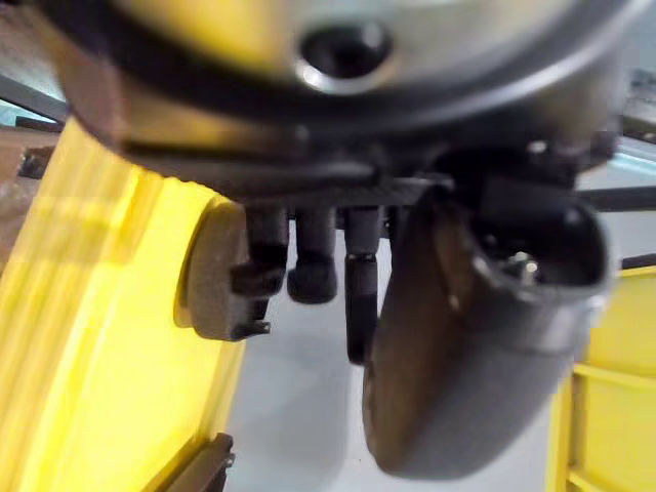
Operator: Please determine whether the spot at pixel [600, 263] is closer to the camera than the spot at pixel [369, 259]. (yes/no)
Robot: yes
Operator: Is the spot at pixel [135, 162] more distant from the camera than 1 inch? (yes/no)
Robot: yes
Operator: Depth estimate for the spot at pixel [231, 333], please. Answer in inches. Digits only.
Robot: 9.4
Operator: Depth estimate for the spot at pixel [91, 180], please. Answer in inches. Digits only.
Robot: 6.5
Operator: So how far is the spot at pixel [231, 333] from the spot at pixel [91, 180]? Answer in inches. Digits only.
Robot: 5.2
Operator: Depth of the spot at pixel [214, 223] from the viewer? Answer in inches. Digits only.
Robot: 9.7
